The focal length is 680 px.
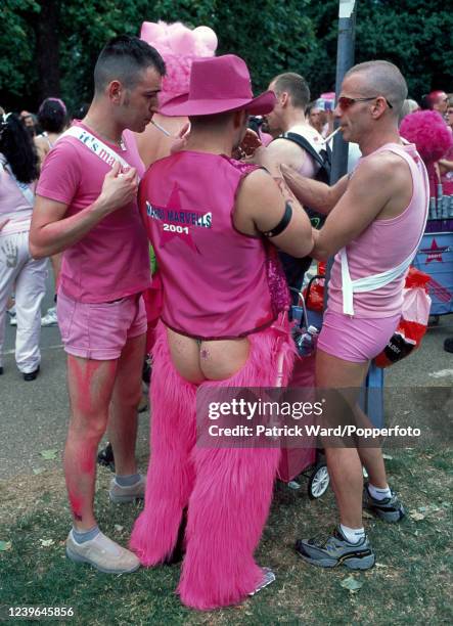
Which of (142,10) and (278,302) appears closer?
(278,302)

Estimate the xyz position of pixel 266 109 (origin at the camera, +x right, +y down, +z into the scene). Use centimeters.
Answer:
(14, -73, 244)

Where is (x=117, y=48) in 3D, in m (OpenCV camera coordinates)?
(-0.41, -1.00, 2.56)

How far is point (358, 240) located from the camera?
8.92ft

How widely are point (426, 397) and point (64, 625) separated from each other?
9.62 ft

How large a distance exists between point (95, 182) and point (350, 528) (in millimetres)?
1812

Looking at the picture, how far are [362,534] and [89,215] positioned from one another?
1.79 meters

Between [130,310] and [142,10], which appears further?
[142,10]

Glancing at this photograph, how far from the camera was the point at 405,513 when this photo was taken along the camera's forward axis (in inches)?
131

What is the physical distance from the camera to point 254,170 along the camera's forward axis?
233 centimetres

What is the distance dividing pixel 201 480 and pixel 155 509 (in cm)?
38

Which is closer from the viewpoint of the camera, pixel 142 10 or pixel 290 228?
pixel 290 228

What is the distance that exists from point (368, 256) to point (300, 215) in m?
0.43

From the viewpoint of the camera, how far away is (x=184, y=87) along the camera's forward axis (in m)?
3.63

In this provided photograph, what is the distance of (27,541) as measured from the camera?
3166 mm

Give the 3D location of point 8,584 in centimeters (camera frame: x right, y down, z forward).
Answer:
(-91, 114, 285)

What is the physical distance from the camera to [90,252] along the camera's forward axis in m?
2.71

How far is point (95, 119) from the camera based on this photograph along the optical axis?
104 inches

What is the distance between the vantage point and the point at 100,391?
2822 mm

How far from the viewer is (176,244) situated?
8.08ft

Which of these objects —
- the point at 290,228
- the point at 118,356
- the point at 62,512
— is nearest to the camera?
the point at 290,228

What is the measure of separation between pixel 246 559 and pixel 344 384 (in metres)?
0.81

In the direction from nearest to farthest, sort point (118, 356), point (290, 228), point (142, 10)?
point (290, 228) < point (118, 356) < point (142, 10)
